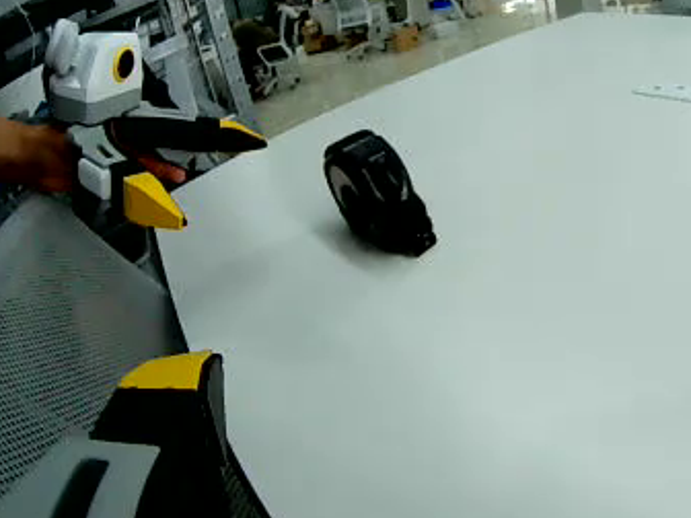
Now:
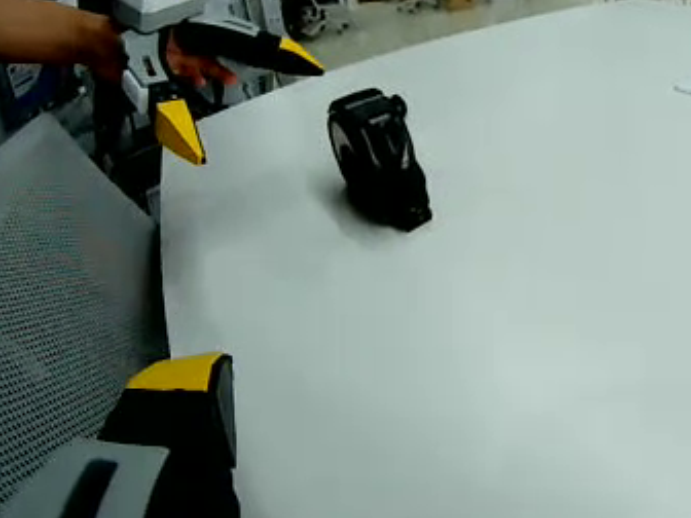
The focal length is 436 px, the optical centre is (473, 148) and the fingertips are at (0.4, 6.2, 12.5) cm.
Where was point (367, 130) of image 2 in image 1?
[367, 168]
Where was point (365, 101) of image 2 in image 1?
[359, 142]
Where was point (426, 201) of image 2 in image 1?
[429, 226]
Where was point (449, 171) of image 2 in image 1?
[442, 199]
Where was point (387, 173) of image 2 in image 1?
[390, 206]
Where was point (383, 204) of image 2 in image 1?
[391, 234]
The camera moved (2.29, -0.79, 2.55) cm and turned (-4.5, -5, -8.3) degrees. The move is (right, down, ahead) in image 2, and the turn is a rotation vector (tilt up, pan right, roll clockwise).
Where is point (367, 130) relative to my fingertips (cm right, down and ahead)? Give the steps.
In image 1: (367, 168)
Lens distortion: small
With the camera's turn undone = (367, 168) rotated by (4.5, 5, 8.3) degrees = (407, 121)
Shift in x = 407 − 367 = 40 px
Pixels from centre = 407 − 473 = -66 px
Depth = (focal length × move right − pixels from centre × move ahead) / shift = (436 × 2.29 − (-66) × 2.55) / 40 = (998.44 − (-168.3)) / 40 = 1166.74 / 40 = 29.2 cm
Right of the camera ≈ -7.3 cm
Down from the camera ≈ -1.2 cm
Offset = (right, down, depth) − fingertips = (-7.3, -1.2, 29.2) − (0.4, 6.2, 12.5) = (-7.7, -7.4, 16.7) cm
Is that point where the fingertips would close? no
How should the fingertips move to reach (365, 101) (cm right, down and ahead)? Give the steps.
In image 1: (359, 142)
Lens distortion: small
With the camera's turn undone = (359, 142) rotated by (4.5, 5, 8.3) degrees = (403, 95)
Shift in x = 403 − 365 = 38 px
Pixels from centre = 403 − 473 = -70 px
Depth = (focal length × move right − pixels from centre × move ahead) / shift = (436 × 2.29 − (-70) × 2.55) / 38 = (998.44 − (-178.5)) / 38 = 1176.94 / 38 = 31.0 cm
Right of the camera ≈ -8.0 cm
Down from the camera ≈ -3.4 cm
Offset = (right, down, depth) − fingertips = (-8.0, -3.4, 31.0) − (0.4, 6.2, 12.5) = (-8.4, -9.6, 18.5) cm
Is that point where the fingertips would close? no
